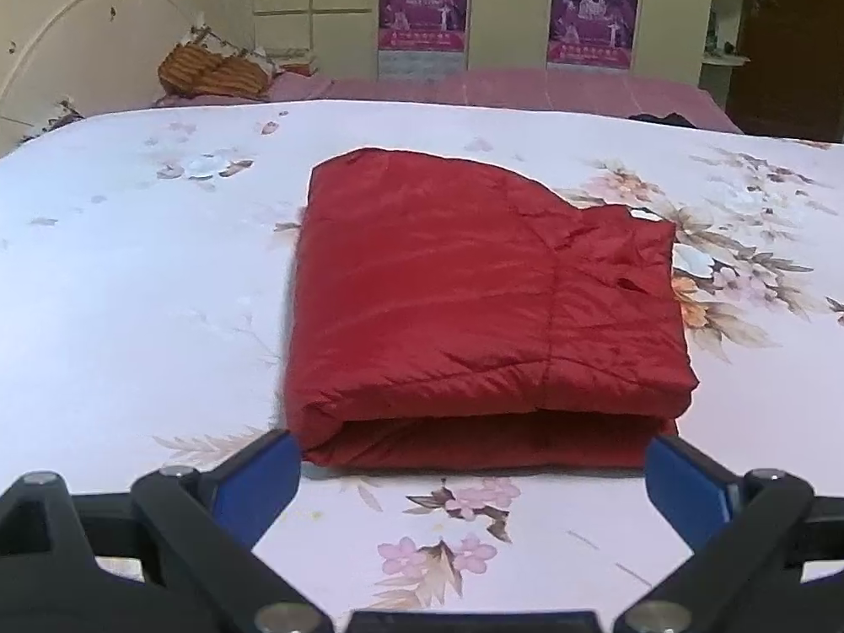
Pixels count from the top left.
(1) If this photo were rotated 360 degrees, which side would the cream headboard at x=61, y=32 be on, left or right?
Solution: left
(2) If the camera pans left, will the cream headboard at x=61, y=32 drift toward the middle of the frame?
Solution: yes
